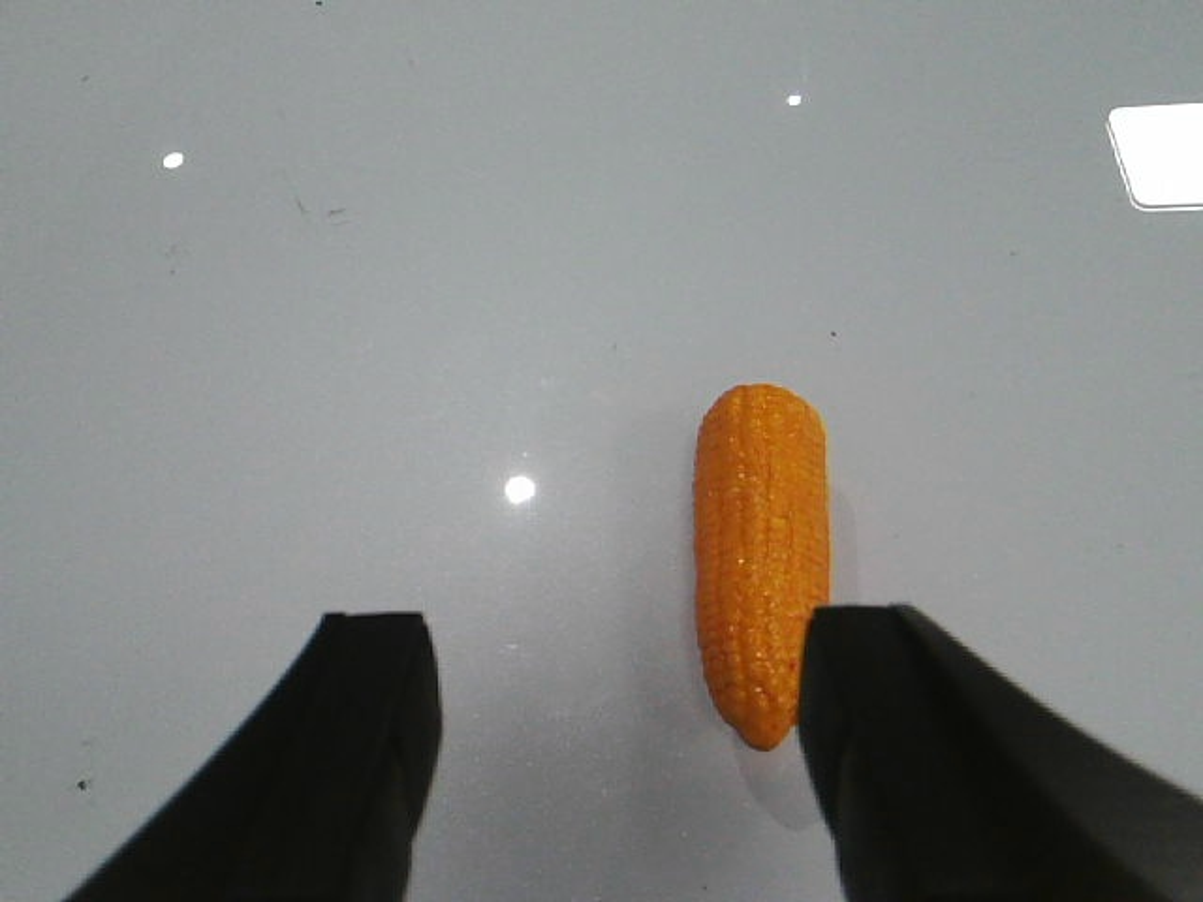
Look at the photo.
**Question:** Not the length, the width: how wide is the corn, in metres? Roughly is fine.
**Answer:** 0.05

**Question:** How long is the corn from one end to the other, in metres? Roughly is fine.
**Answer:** 0.13

